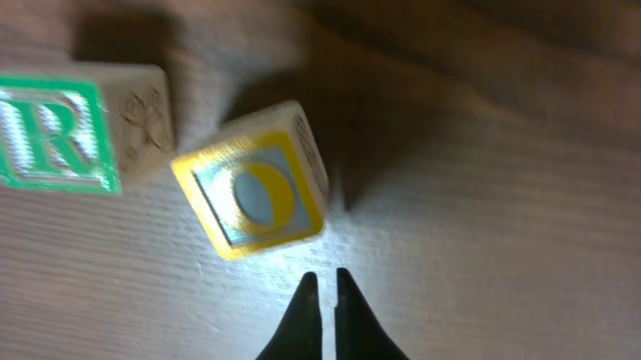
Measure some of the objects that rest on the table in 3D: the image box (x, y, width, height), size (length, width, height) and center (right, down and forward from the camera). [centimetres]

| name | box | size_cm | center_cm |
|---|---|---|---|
| yellow letter block | [172, 101, 157, 158] | [3.1, 3.1, 3.1] | [-1.5, -0.2, 9.1] |

